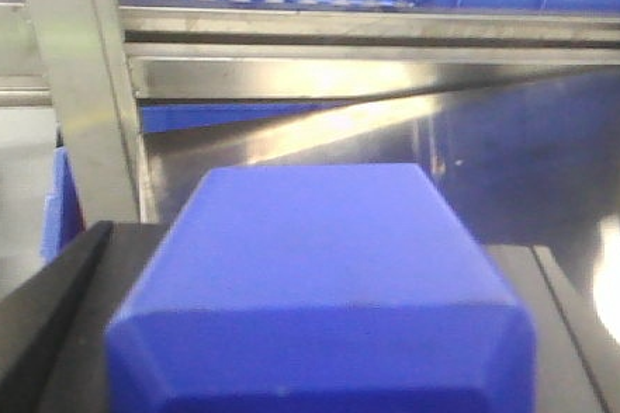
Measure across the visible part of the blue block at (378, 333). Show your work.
True size ≈ 4.2 cm
Edge pixels: (107, 333), (532, 333)
Apparent size = 532 - 107 = 425 px
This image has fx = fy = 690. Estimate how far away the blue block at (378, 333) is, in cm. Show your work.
Distance from the camera = focal length · true size / apparent size = 690 · 4.2 / 425 = 6.8 cm
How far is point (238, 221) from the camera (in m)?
0.099
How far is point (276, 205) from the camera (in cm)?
10.7
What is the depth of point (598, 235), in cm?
49.6
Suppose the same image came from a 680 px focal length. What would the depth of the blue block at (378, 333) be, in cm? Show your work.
Distance from the camera = focal length · true size / apparent size = 680 · 4.2 / 425 = 6.7 cm
